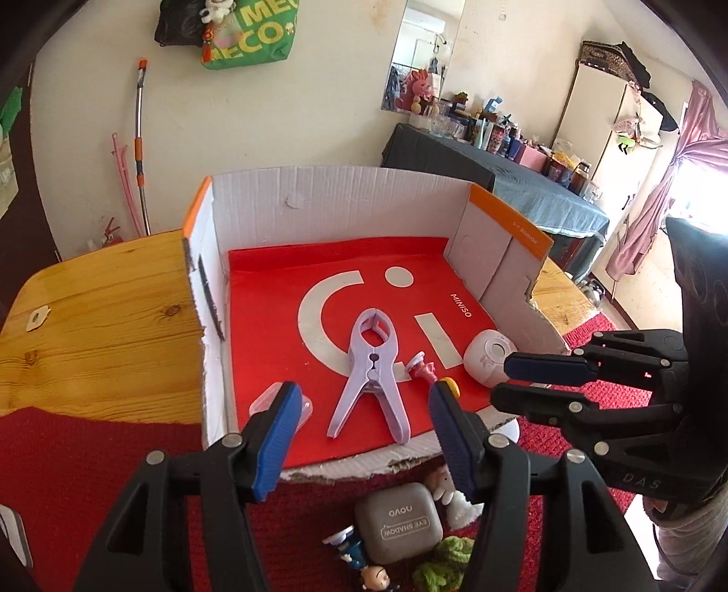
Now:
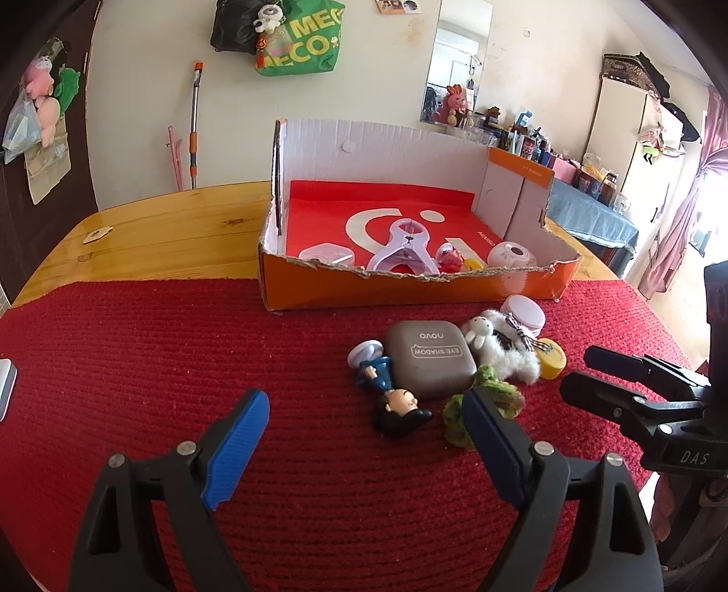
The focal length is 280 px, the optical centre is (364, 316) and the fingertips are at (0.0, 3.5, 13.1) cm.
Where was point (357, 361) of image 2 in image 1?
[332, 543]
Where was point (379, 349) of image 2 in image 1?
[351, 534]
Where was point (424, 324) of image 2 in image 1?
[393, 493]
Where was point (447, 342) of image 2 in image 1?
[415, 514]
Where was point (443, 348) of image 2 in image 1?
[411, 522]
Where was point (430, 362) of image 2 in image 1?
[399, 540]
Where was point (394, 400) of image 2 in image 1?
[369, 580]
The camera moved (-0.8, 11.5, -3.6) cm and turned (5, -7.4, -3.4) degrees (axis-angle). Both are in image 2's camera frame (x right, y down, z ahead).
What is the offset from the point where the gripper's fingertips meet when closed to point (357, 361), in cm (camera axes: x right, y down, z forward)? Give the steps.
In image 1: (332, 543)
Lens distortion: too large to triangulate
Estimated depth: about 14.6 cm
Right of the camera = (x - centre x) * depth / focal length = (357 - 364) * 14.6 / 280 = -0.4 cm
Down from the camera = (y - centre y) * depth / focal length = (361 - 316) * 14.6 / 280 = 2.3 cm
Offset = (right, down, depth) - fingertips = (-0.4, 2.3, 14.6) - (0.0, 3.5, 13.1) = (-0.4, -1.2, 1.5) cm
Is that point where the fingertips would close? no
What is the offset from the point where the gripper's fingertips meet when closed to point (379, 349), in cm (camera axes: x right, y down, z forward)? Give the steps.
In image 1: (351, 534)
Lens distortion: too large to triangulate
Estimated depth: about 15.0 cm
Right of the camera = (x - centre x) * depth / focal length = (379 - 364) * 15.0 / 280 = 0.8 cm
Down from the camera = (y - centre y) * depth / focal length = (349 - 316) * 15.0 / 280 = 1.8 cm
Offset = (right, down, depth) - fingertips = (0.8, 1.8, 15.0) - (0.0, 3.5, 13.1) = (0.8, -1.7, 1.9) cm
Is that point where the fingertips would close? no
